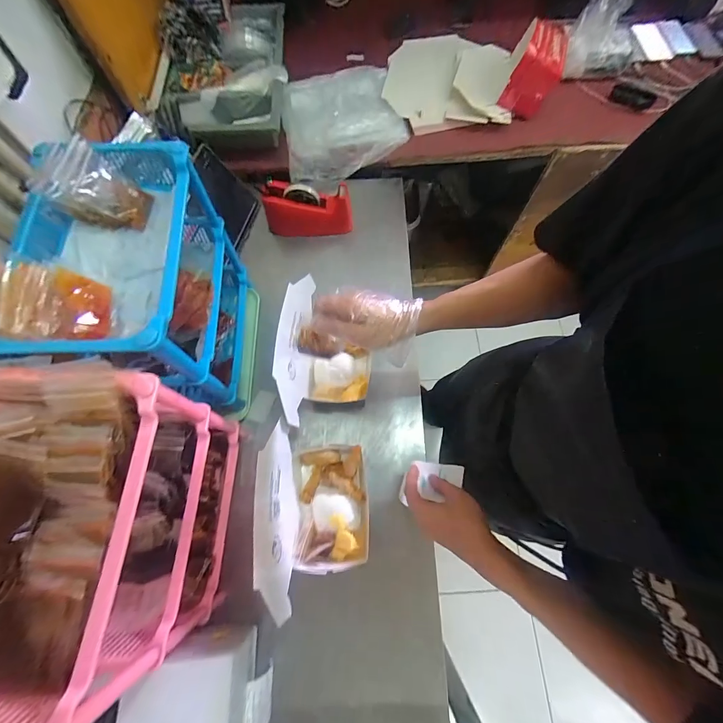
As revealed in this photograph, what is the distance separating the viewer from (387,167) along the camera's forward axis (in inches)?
33.70

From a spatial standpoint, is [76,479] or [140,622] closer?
[76,479]

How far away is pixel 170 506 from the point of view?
44.5 centimetres

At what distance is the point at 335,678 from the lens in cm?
53.5

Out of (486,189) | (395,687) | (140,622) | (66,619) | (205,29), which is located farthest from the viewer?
(486,189)

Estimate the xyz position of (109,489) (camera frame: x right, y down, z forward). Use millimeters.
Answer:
(-245, 124, 323)

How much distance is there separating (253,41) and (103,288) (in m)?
0.835

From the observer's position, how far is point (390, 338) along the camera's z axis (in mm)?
414

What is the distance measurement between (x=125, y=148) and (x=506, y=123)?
34.24 inches

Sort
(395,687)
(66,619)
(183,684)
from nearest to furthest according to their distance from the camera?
(66,619) < (183,684) < (395,687)

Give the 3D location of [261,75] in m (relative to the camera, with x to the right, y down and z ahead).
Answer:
(-0.249, -0.714, 0.828)

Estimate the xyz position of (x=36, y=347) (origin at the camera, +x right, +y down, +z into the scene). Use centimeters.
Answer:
(-34.4, -1.4, 35.1)

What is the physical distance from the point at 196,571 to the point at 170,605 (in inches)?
4.37

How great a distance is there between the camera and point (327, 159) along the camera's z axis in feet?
2.843

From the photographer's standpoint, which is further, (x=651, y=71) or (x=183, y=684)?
(x=651, y=71)

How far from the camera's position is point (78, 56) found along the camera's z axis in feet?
1.999

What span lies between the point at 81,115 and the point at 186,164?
0.422 metres

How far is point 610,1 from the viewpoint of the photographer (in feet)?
2.588

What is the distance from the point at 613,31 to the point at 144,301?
1.245m

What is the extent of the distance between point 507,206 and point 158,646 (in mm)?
1819

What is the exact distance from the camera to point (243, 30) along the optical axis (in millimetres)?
836

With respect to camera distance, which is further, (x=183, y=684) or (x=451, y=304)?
(x=183, y=684)

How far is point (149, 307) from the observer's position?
16.89 inches
